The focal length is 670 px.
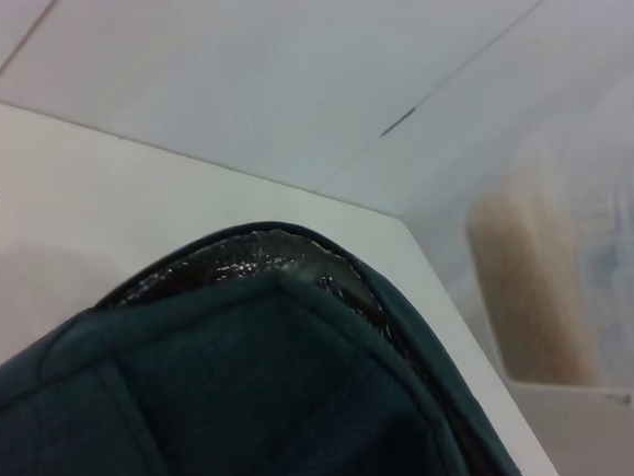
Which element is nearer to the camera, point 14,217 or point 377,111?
point 14,217

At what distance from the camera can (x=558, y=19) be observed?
636 mm

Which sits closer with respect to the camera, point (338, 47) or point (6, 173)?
point (6, 173)

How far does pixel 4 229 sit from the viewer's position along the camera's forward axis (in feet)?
1.225

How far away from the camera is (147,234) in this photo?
0.472m

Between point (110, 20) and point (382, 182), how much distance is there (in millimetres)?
432

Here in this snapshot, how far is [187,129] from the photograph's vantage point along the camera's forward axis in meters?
0.537

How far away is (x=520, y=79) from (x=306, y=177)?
247 millimetres

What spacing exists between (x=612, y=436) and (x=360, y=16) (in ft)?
3.566

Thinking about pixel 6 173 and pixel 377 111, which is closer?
pixel 6 173

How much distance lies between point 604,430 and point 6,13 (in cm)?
127.6

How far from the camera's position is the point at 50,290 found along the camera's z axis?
0.374 meters

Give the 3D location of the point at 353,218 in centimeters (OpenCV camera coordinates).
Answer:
(4.2, -2.3, 78.4)

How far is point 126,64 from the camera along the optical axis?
1.464 feet

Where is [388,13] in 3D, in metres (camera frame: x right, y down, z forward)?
(0.054, -0.172, 0.519)

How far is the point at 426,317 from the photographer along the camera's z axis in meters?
0.781

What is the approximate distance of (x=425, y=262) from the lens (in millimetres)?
890
